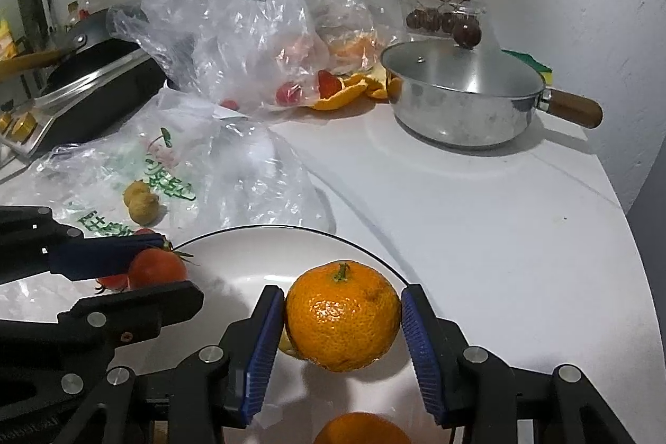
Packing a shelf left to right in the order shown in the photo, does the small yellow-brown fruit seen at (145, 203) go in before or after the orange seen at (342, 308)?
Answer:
before
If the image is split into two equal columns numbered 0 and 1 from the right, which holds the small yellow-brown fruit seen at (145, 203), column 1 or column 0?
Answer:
column 1
